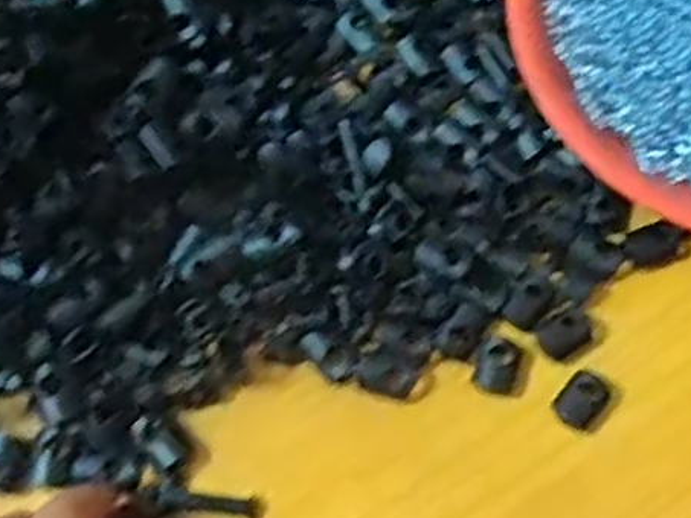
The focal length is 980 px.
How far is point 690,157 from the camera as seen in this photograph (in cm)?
35.4

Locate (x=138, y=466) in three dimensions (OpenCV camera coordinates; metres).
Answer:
(-0.068, 0.069, 0.333)

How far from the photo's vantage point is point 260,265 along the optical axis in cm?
34.8

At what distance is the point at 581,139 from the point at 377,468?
138 mm

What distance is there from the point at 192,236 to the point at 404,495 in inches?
4.53

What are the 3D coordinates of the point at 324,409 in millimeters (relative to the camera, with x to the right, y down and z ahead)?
(-7, 52, 343)

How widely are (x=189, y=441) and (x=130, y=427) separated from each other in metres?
0.02

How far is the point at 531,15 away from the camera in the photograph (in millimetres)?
369

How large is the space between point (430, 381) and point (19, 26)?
18.2 centimetres

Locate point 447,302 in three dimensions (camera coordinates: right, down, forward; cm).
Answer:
(3.6, 1.5, 34.6)

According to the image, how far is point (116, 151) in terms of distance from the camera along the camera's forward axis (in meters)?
0.35

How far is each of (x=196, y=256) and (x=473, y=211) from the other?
101 mm

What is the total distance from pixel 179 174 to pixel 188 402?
0.261 feet

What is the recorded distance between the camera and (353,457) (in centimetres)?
33.7

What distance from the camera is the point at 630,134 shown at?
14.16 inches

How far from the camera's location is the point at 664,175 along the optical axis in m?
0.35

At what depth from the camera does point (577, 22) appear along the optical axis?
1.211 ft

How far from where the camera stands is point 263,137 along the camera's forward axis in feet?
1.17
